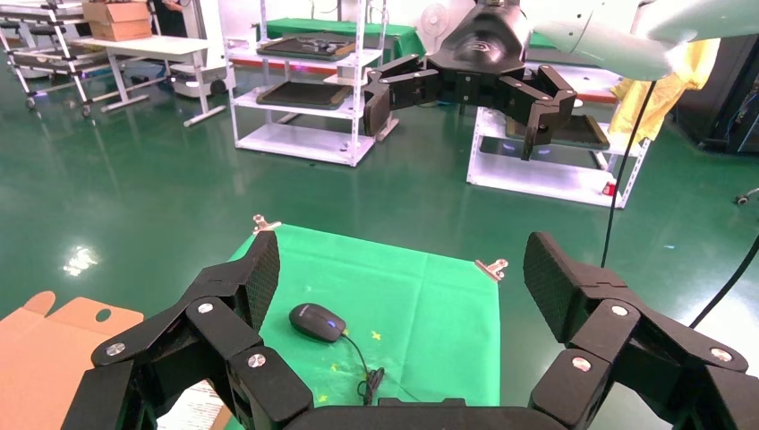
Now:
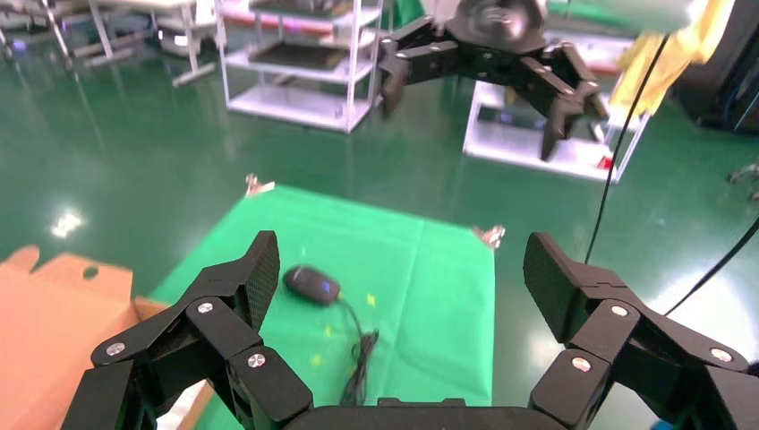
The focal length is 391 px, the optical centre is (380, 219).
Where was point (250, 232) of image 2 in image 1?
hidden
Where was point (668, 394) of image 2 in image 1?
on the gripper
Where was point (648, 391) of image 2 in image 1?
on the gripper
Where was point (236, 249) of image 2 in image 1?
hidden
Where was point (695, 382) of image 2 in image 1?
on the gripper
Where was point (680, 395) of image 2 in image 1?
on the gripper
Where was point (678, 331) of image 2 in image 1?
on the gripper
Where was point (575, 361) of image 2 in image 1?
on the gripper
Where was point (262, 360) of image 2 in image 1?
on the gripper
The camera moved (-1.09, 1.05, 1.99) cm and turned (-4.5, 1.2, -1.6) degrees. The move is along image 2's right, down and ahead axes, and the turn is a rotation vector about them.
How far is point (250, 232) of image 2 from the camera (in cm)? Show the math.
Same point in image 1: hidden, so can't triangulate
Depth by eye ≈ 81.4 cm
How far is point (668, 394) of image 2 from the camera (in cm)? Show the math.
Same point in image 1: it moves with the camera, so can't triangulate
Depth by eye ≈ 9.7 cm
